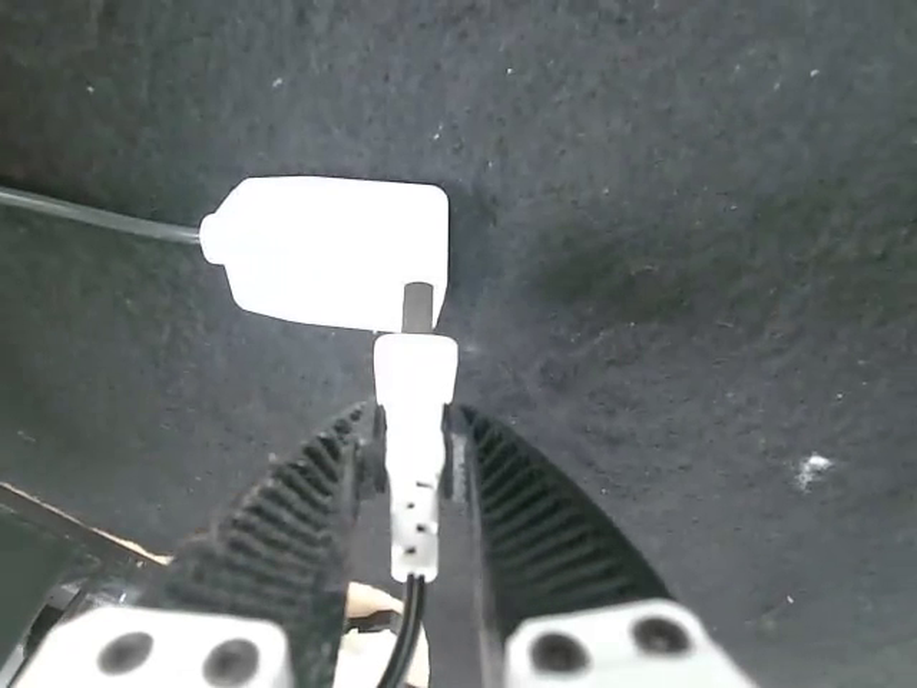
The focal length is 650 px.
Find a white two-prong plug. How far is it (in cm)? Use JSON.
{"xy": [417, 389], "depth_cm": 12.5}
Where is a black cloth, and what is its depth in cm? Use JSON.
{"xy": [688, 215], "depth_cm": 14.4}
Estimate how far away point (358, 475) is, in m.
0.114
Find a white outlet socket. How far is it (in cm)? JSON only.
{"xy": [331, 251], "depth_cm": 13.0}
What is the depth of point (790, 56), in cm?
12.3
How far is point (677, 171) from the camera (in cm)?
13.9
